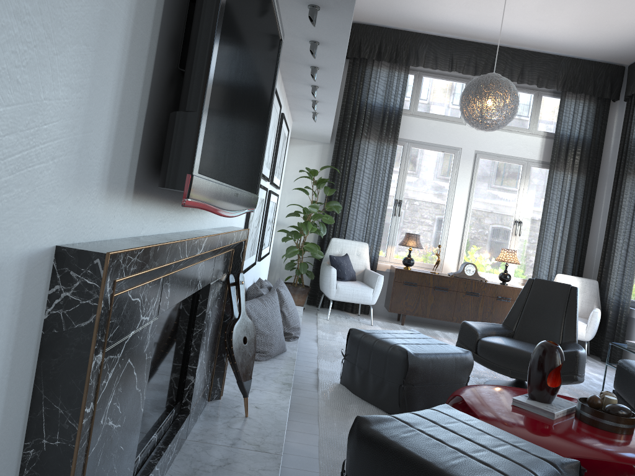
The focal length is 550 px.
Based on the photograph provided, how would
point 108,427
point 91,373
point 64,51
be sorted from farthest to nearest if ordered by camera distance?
point 108,427 → point 91,373 → point 64,51

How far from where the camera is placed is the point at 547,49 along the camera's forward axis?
6228 millimetres

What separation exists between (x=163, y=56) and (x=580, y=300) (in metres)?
6.00

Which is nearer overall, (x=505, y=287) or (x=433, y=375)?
(x=433, y=375)

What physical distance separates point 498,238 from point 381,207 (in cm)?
144

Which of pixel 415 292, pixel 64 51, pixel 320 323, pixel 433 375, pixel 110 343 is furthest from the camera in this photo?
pixel 415 292

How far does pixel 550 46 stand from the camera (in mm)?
6102

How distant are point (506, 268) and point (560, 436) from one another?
399cm

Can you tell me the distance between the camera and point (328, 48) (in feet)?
9.30

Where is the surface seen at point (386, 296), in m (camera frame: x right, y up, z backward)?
(0.79, -0.92, -6.24)

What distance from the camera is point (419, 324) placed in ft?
20.5

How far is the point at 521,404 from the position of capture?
2.52 m

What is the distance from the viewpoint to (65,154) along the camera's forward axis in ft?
2.59

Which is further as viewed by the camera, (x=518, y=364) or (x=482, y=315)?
(x=482, y=315)

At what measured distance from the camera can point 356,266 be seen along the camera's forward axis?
242 inches

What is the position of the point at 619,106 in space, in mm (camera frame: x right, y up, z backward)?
(3536, 1279, -6440)

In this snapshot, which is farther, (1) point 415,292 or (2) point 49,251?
(1) point 415,292

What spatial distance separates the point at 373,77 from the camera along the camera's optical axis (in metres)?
6.30

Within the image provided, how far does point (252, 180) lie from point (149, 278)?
2.92 ft

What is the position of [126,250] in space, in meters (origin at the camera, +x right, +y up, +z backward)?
(-0.30, -0.05, -0.87)

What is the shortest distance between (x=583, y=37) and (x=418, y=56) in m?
1.71

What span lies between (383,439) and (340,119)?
16.1ft

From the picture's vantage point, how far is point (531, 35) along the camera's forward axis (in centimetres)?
589
